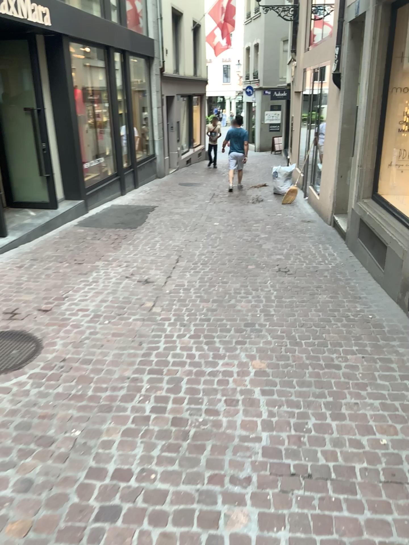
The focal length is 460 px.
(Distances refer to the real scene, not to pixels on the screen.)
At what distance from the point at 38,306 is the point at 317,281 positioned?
2643 mm

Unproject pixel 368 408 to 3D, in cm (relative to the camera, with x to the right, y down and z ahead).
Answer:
(91, 79, 253)

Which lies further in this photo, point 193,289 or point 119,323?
point 193,289

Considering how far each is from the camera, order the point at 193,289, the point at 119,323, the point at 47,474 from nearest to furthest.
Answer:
the point at 47,474 < the point at 119,323 < the point at 193,289

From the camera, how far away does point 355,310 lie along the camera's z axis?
3.79 m

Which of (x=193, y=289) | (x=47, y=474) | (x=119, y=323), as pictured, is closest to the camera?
(x=47, y=474)

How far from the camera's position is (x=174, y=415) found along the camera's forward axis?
8.28 ft

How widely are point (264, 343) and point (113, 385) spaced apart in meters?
1.14

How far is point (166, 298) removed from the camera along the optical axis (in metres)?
4.27

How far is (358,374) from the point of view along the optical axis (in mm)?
2855

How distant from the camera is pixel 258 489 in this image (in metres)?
2.00

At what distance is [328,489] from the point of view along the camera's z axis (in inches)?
78.1

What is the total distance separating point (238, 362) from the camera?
308 cm

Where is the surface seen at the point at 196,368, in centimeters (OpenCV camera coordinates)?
(-5, 67, 302)

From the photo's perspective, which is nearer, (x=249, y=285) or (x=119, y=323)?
(x=119, y=323)

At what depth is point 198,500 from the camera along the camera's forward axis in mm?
1945

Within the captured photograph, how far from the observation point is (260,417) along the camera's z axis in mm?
2484

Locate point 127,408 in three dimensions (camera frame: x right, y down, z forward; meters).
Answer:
(-0.43, 0.81, 2.59)

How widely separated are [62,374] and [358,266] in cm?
329

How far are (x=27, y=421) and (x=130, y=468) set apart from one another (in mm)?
714

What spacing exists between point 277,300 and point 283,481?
219cm

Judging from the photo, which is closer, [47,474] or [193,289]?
[47,474]

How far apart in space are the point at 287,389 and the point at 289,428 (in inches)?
14.2
